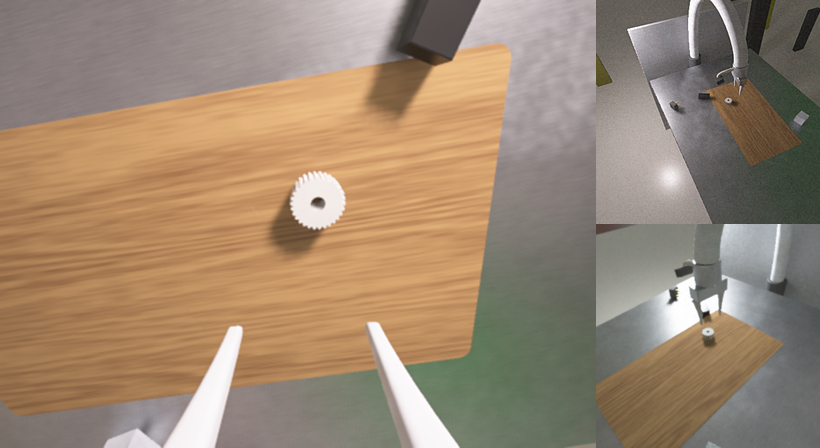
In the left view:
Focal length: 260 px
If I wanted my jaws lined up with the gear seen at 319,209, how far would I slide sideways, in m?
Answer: I need to move sideways to line up with the gear seen at 319,209, and the move is 0.013 m right.
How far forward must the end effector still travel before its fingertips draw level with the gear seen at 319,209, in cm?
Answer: In the pointing direction, the distance still to close between the jaws and the gear seen at 319,209 is 8.2 cm.
